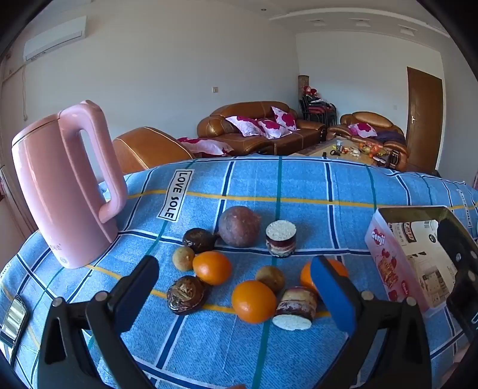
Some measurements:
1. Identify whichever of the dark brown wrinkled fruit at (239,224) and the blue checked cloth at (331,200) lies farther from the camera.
The blue checked cloth.
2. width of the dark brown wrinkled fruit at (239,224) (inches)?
1.8 inches.
